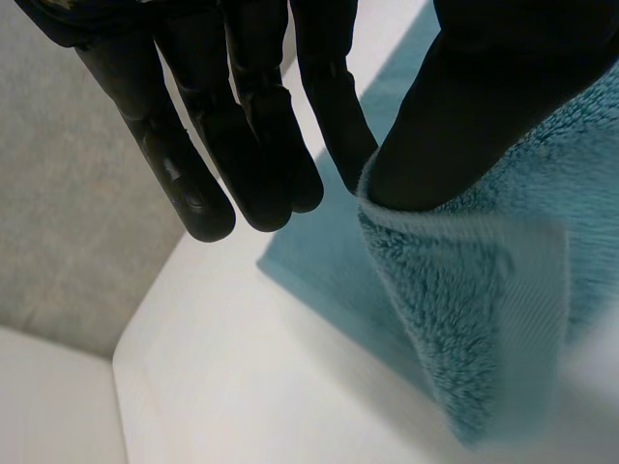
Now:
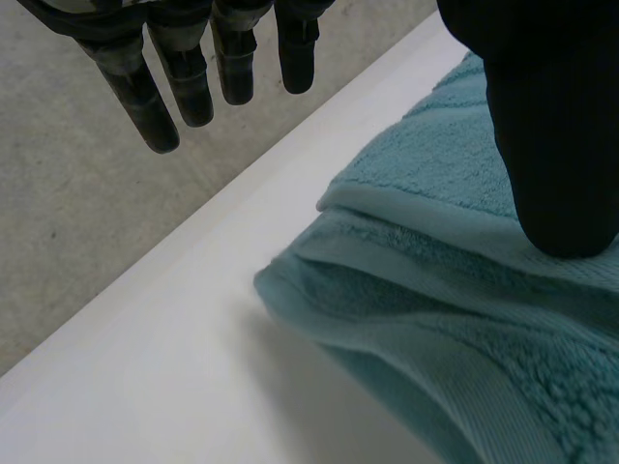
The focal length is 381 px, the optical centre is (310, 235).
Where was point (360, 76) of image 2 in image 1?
out of view
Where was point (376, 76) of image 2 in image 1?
out of view
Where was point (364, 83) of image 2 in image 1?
out of view
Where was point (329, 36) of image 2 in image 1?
out of view
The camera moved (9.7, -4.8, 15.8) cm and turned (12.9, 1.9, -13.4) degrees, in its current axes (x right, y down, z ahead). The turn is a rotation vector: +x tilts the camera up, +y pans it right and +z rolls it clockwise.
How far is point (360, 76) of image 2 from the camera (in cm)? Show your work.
In image 1: out of view, so can't triangulate
Depth by eye ≈ 72.8 cm
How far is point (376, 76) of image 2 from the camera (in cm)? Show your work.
In image 1: out of view, so can't triangulate
Depth by eye ≈ 69.0 cm
